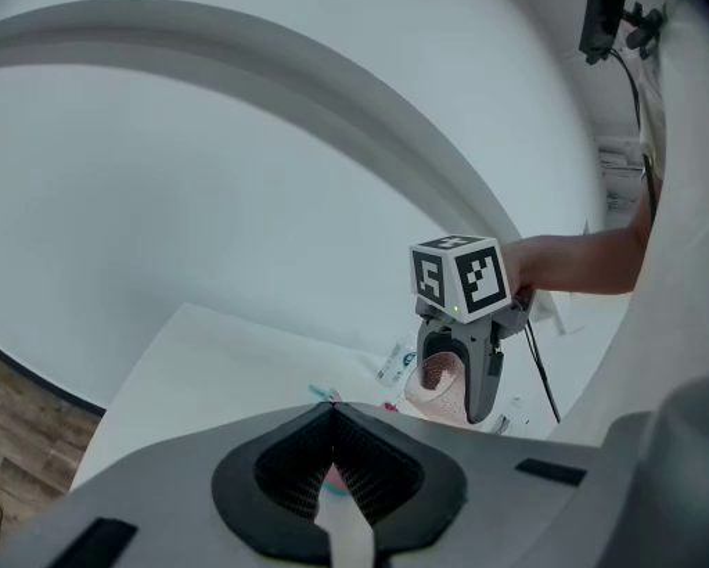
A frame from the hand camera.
depth at point (x=378, y=305) = 77.2 centimeters
estimated depth of point (x=259, y=294) = 59.2 centimeters
camera-to-point (x=410, y=201) distance = 71.2 centimeters
direct distance point (x=259, y=294)–point (x=353, y=157) = 50.9 centimeters
measured depth of point (x=302, y=165) = 54.8 centimeters
point (x=256, y=269) z-depth = 57.1 centimeters
depth at point (x=166, y=270) = 46.5 centimeters
sensor-to-point (x=353, y=157) distance = 59.7 centimeters
